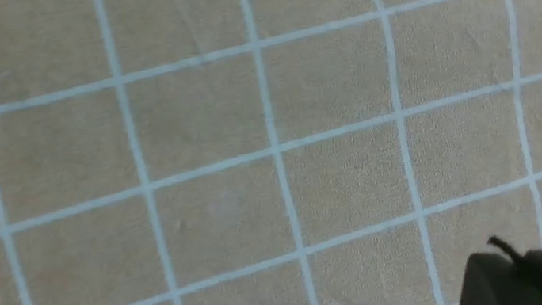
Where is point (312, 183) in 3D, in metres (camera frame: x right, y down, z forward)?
(0.015, 0.011, 0.260)

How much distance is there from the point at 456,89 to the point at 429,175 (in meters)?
0.034

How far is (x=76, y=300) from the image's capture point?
9.57 inches

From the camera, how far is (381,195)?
0.267 metres

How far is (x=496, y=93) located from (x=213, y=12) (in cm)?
11.2

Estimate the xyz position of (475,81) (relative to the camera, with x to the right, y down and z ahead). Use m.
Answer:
(0.076, -0.027, 0.273)

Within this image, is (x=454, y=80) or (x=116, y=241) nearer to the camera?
(x=116, y=241)

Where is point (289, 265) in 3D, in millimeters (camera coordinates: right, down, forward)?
(7, 41, 261)

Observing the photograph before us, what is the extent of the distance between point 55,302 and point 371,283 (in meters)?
0.114

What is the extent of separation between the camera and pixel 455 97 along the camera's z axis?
0.890ft

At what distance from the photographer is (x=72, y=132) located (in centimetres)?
23.7

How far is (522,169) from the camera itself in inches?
11.07

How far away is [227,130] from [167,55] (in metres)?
0.033

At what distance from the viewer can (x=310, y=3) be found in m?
0.255

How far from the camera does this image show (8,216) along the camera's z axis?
0.771ft

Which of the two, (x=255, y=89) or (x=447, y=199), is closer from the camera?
(x=255, y=89)

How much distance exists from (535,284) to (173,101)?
0.526ft

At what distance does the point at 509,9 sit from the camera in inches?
10.80

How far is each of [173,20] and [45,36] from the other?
4.3 cm

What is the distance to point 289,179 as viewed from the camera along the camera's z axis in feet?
0.846

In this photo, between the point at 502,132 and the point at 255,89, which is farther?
the point at 502,132
